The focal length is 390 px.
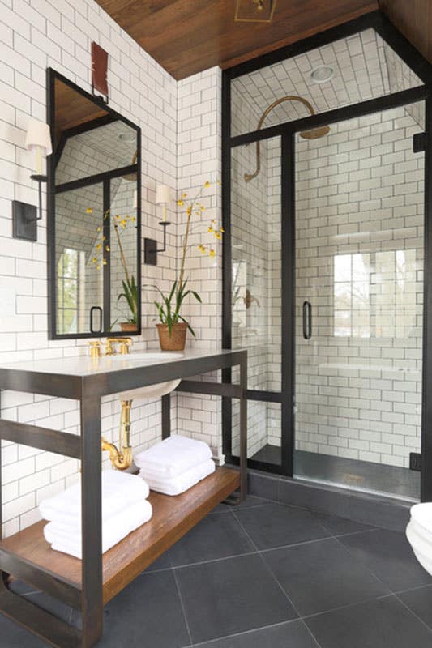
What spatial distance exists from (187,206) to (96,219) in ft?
2.86

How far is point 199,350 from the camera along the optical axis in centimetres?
245

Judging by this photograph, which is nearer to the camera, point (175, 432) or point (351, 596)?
point (351, 596)

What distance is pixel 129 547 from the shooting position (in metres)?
1.60

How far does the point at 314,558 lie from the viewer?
1878mm

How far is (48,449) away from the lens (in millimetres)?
1375

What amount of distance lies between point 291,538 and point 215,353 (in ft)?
3.47

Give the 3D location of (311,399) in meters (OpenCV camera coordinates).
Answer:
(0.64, 0.50, 2.58)

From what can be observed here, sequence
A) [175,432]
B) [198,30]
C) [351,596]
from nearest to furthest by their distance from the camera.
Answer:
[351,596] → [198,30] → [175,432]

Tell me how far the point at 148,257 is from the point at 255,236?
75 centimetres

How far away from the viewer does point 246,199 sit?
9.00ft

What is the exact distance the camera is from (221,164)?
274cm

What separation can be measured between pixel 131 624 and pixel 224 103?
2991 mm

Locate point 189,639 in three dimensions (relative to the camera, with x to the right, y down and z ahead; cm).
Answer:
(-10, 113, 139)

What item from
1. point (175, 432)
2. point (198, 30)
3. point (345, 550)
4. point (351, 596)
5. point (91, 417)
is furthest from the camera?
point (175, 432)

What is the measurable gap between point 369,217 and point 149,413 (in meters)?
1.91

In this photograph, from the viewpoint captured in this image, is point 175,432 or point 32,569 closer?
point 32,569

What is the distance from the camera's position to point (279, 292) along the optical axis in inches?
102

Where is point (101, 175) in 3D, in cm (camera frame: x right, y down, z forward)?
(-64, -84, 219)

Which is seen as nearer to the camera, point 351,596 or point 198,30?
point 351,596

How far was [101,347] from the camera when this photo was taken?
220cm

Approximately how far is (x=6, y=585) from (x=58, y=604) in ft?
0.86

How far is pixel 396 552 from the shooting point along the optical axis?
1.93 metres
